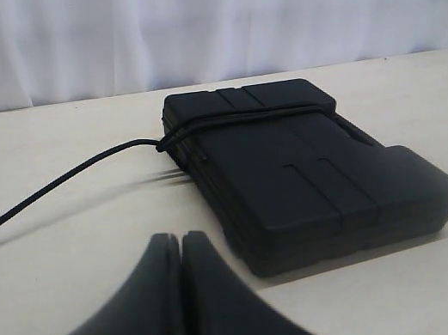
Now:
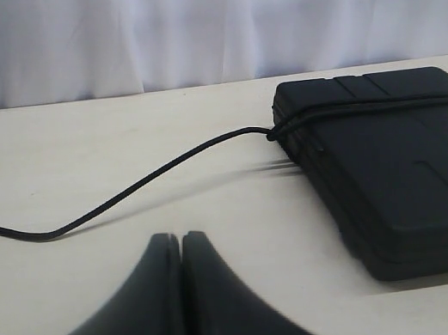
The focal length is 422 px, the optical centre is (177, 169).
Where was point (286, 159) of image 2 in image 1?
[176, 168]
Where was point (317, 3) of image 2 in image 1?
[200, 19]
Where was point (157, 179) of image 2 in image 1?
[47, 197]
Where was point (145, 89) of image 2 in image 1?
[34, 103]
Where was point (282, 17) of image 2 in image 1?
[168, 32]
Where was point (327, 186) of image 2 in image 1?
[211, 193]
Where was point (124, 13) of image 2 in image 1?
[4, 24]
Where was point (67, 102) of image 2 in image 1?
out of view
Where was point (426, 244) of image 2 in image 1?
[295, 240]
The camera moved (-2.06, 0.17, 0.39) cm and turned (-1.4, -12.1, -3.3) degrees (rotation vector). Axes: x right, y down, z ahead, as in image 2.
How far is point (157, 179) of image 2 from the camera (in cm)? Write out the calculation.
Same point in image 1: (47, 197)
Lens distortion: small
Corrected for the turn = (47, 197) rotated by (1.4, 12.1, 3.3) degrees = (139, 181)
Parallax in x = 139 - 157 = -18 px
Pixels from centre = 139 - 177 = -38 px
Depth = (focal length * move right - pixels from centre * move ahead) / parallax = (422 * (-2.06) - (-38) * 0.39) / (-18) = (-869.32 - (-14.82)) / (-18) = -854.5 / (-18) = 47.5 cm
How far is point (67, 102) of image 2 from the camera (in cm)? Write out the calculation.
Same point in image 1: out of view, so can't triangulate
Depth ≈ 67.4 cm
